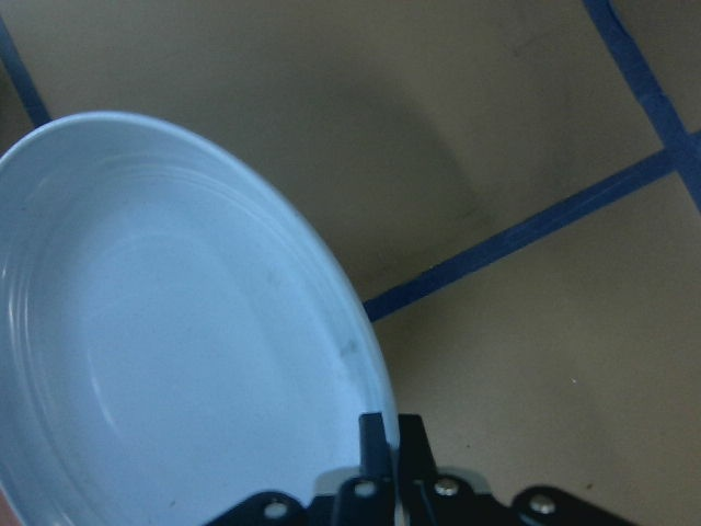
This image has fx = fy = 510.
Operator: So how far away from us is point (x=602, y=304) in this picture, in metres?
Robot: approx. 0.211 m
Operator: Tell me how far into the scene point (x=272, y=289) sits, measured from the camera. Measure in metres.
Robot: approx. 0.166 m
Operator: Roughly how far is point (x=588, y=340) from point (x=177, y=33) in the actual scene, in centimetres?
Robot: approx. 22.8 cm
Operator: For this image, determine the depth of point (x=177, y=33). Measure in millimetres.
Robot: approx. 236 mm
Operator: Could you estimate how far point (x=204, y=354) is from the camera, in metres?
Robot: approx. 0.194 m
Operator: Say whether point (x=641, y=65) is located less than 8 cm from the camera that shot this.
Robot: no
